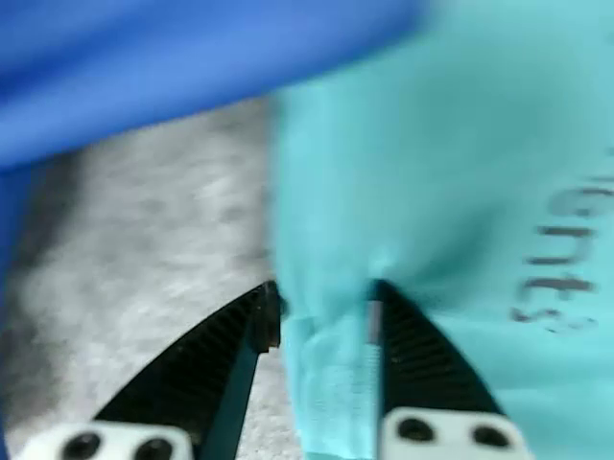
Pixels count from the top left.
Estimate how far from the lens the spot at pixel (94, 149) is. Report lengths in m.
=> 0.093 meters.
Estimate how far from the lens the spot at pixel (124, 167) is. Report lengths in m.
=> 0.096 meters.
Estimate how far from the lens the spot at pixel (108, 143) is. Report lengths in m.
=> 0.093 meters.
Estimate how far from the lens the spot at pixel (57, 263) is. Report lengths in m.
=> 0.109 meters.
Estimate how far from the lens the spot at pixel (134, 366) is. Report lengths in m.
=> 0.132 meters.
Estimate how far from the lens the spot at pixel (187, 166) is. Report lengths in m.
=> 0.097 meters.
